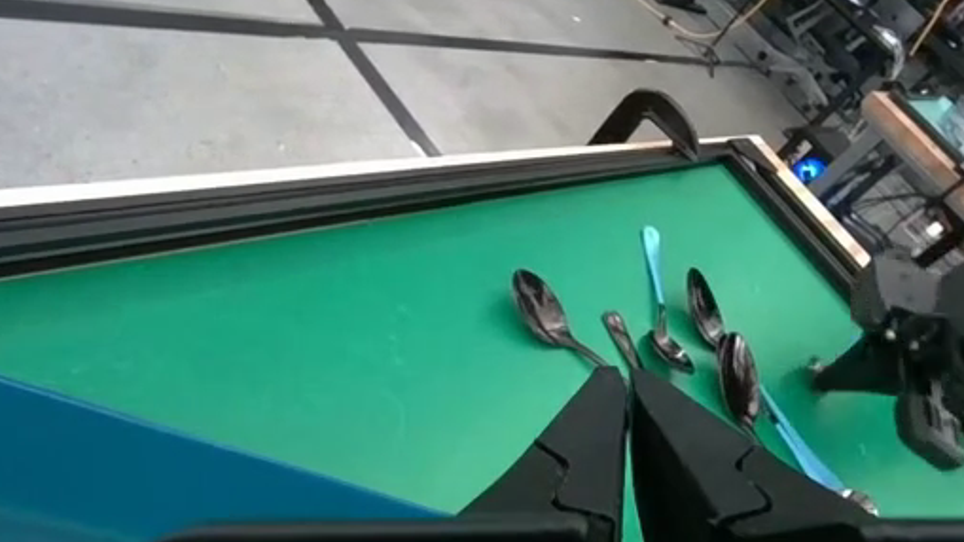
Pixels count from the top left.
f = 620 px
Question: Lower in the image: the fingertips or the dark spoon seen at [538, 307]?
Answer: the fingertips

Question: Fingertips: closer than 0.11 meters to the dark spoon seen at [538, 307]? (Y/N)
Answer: N

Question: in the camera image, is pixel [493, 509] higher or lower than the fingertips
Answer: lower

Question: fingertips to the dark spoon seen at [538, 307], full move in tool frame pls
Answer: left 0.029 meters, down 0.083 meters, forward 0.250 meters

